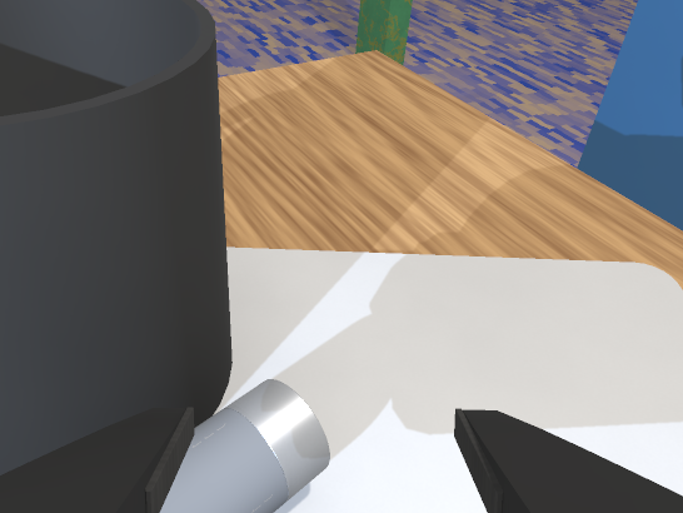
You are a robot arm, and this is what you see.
Between the battery near 247,462 and the mug near 65,213, the one that comes first in depth is the mug.
A string stretched from pixel 556,423 to the mug near 65,213 would measure 5.6 in.
Pixel 507,290 sits 8.6 in from the camera.
Looking through the camera, pixel 202,320 is about 5.6 in away.
